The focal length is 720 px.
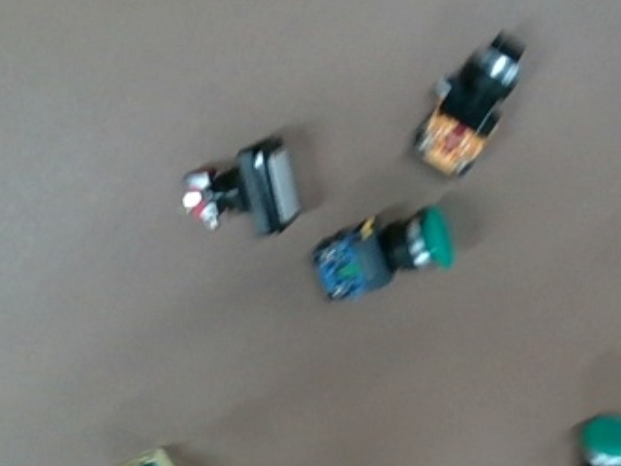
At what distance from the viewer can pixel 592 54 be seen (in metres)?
0.39

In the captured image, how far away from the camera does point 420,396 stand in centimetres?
47.3

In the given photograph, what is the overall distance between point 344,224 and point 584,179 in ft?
0.48

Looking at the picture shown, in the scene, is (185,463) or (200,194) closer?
(200,194)

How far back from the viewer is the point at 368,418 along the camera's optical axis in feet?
1.59

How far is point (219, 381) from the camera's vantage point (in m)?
0.49

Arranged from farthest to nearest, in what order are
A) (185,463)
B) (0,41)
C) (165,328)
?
(185,463), (165,328), (0,41)

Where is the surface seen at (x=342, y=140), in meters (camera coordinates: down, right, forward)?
(-0.054, 0.020, 0.429)

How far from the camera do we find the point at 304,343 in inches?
18.66

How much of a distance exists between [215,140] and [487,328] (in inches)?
8.04

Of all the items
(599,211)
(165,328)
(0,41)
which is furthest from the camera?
(165,328)

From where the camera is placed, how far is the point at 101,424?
1.702 ft

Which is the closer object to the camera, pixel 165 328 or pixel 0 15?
pixel 0 15

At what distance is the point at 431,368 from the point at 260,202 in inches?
6.24

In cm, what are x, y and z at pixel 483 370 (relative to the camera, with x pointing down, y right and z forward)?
(9.0, 11.4, 45.9)

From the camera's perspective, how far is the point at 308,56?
417mm

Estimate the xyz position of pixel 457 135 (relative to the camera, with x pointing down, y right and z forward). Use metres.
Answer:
(-0.053, 0.081, 0.392)

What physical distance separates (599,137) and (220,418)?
1.014 feet

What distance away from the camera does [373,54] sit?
411 mm

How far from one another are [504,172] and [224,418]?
0.25 meters

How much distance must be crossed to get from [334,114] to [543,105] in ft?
0.39

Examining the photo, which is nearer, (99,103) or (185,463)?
(99,103)

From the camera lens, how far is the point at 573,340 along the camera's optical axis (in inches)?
17.45
